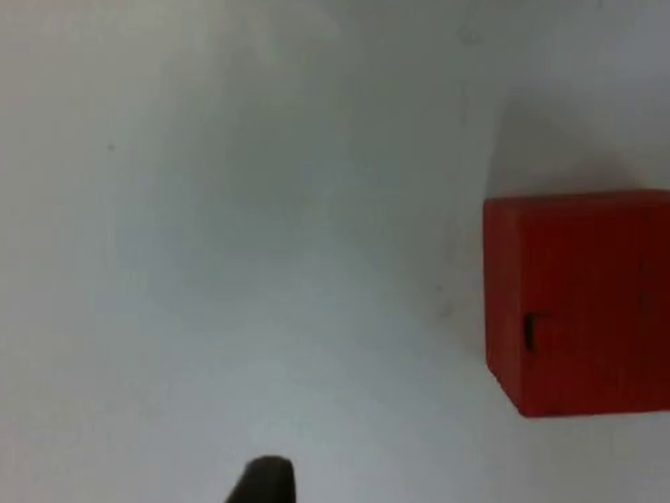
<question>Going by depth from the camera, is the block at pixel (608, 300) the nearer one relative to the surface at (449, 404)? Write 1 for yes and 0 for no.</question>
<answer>1</answer>
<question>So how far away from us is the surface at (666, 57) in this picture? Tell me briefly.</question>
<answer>Along the camera's viewing axis, the surface at (666, 57) is 23.7 cm out.</answer>
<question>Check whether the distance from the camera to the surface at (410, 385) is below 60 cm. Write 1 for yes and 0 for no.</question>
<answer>1</answer>
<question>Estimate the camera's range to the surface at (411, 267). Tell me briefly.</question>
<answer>The surface at (411, 267) has a depth from the camera of 24.2 cm.</answer>
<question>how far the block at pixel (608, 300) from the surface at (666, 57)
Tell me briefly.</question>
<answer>The block at pixel (608, 300) and the surface at (666, 57) sit about 8.5 cm from each other.</answer>
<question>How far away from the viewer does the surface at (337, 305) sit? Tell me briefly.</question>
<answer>The surface at (337, 305) lies at roughly 24.3 cm from the camera.</answer>
